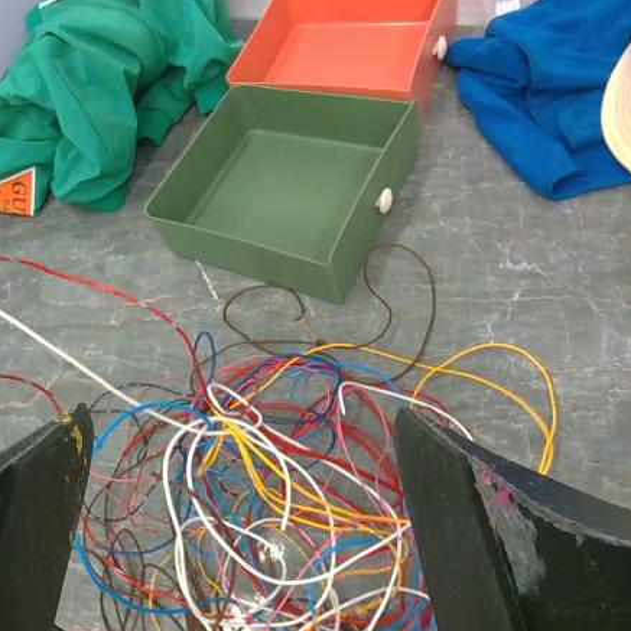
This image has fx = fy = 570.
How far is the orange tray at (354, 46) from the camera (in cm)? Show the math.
Actual size ≈ 20.6 cm
Opposite edges: (254, 32), (443, 52)
Apparent size = sqrt((443 - 254)^2 + (52 - 32)^2) = 190 px
Depth = focal length * actual size / apparent size = 570 * 20.6 / 190 = 61.8 cm
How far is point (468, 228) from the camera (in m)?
0.487
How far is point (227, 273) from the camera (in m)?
0.537
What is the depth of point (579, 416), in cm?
38.8
